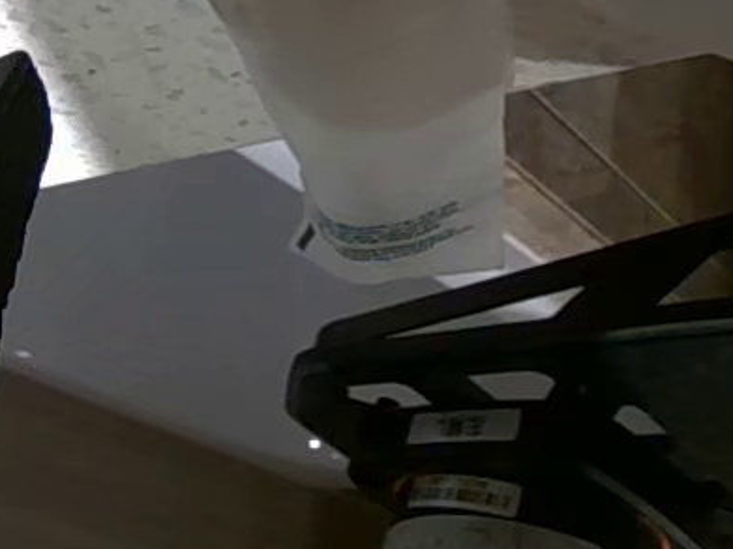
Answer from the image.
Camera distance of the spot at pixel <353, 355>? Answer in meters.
About 0.386 meters.
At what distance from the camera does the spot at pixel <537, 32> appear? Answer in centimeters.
15.4 centimeters.
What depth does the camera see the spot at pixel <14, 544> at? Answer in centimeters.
Its depth is about 173.8 centimeters.
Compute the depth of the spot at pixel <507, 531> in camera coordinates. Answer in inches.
It's 14.2 inches away.
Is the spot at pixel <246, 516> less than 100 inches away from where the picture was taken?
yes
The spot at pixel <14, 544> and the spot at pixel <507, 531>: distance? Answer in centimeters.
They're about 150.7 centimeters apart.
